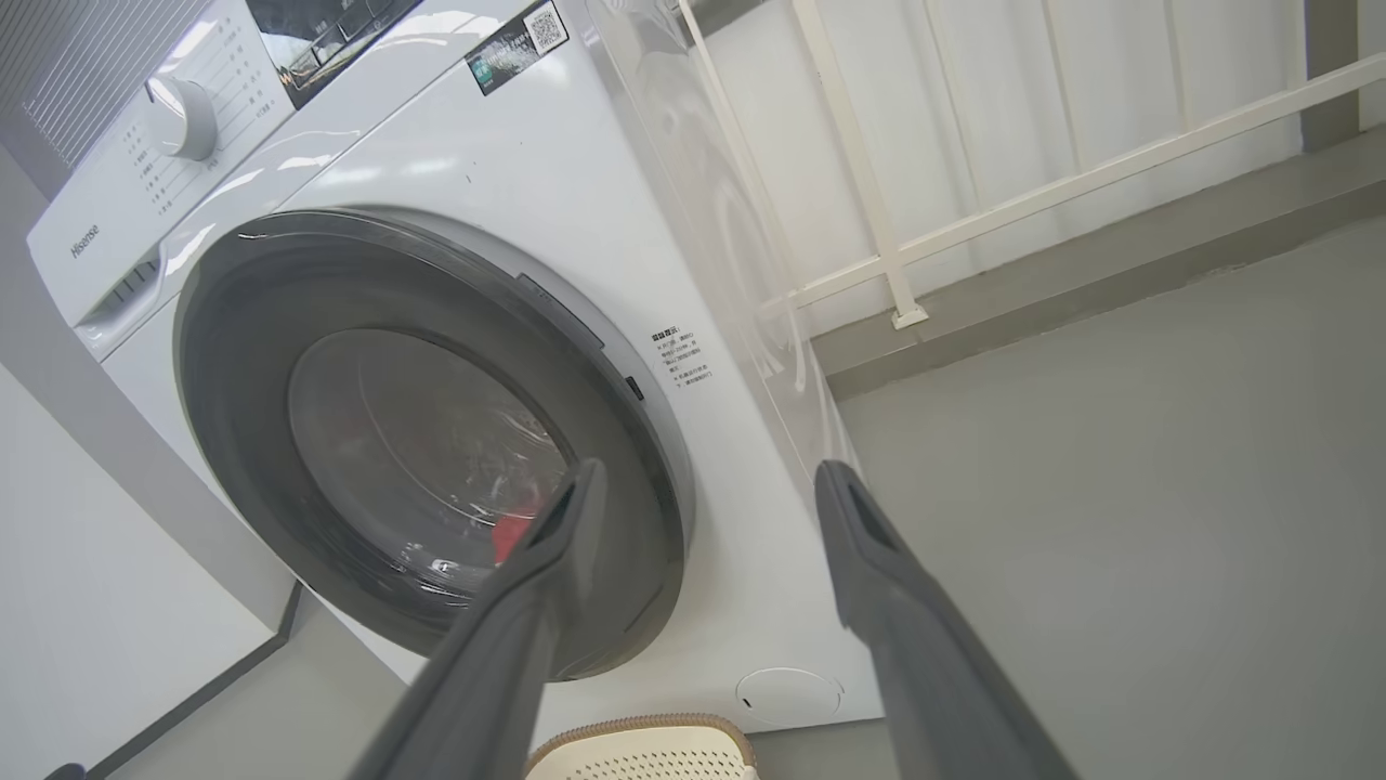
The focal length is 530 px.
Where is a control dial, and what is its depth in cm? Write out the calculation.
Pixel: (180, 116)
Edge pixels: (181, 79), (184, 158)
Span in pixels = √((184 − 181)² + (158 − 79)²) = 79 px
Physical span ≈ 5.3 cm
Depth = focal length × physical span ÷ span in pixels = 530 × 5.3 ÷ 79 = 35.6 cm
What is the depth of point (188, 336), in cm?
41.3
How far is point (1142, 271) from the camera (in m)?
0.994
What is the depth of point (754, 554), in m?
0.470
